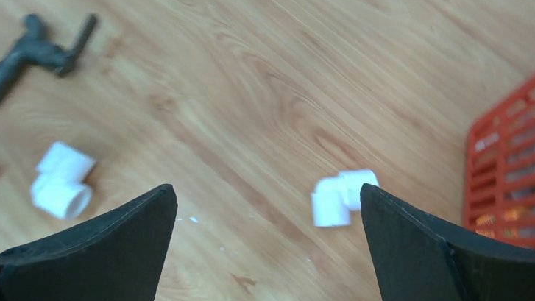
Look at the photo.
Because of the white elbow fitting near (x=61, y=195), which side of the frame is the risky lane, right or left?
Left
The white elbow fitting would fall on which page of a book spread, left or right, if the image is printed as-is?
Left
